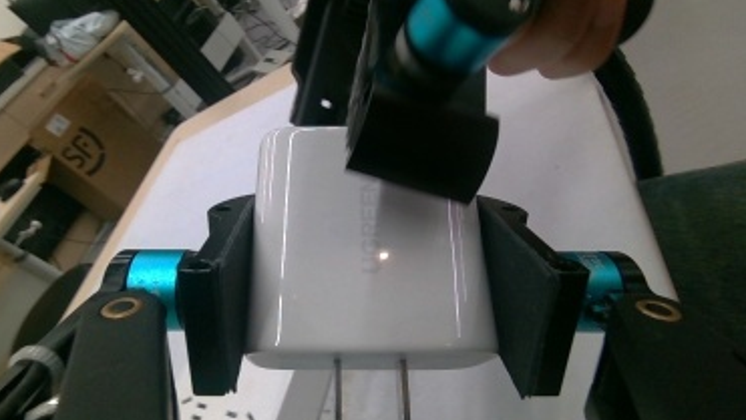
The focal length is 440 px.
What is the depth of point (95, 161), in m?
2.309
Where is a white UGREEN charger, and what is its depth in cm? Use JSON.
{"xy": [368, 300], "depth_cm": 8.8}
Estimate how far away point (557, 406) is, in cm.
16.7
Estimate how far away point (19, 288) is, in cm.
174.6
